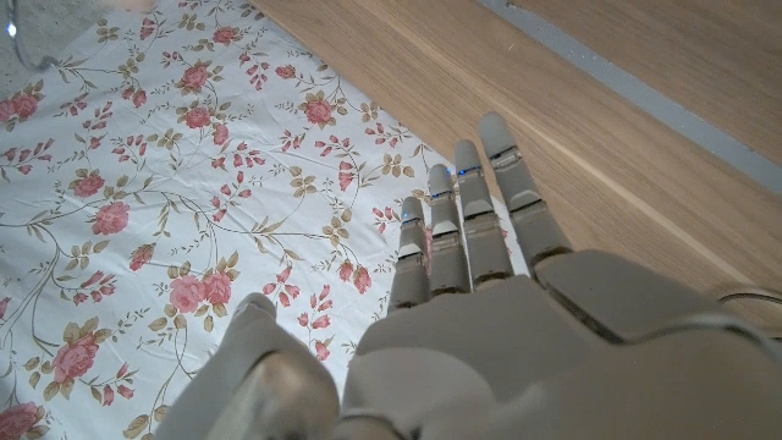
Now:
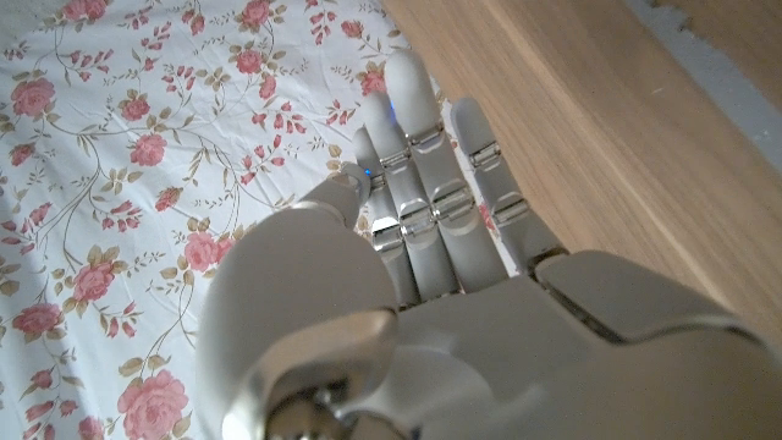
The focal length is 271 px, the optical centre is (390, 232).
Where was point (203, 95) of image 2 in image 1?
[158, 156]
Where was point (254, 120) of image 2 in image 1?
[214, 165]
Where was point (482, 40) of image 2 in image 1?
[394, 51]
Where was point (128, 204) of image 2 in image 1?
[99, 274]
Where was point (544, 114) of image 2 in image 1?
[454, 90]
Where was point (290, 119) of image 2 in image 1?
[247, 155]
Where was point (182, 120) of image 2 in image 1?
[141, 183]
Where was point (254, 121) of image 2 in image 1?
[214, 166]
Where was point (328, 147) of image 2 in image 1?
[288, 169]
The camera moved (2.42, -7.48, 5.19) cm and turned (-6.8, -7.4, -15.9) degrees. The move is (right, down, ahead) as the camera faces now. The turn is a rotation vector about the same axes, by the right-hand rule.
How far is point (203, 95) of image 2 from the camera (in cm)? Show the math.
Match in image 1: (158, 156)
Lens distortion: small, but non-square pixels can throw off triangulation
Estimated depth ≈ 48.8 cm
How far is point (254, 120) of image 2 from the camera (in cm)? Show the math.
Match in image 1: (214, 165)
Lens distortion: small, but non-square pixels can throw off triangulation
Estimated depth ≈ 47.5 cm
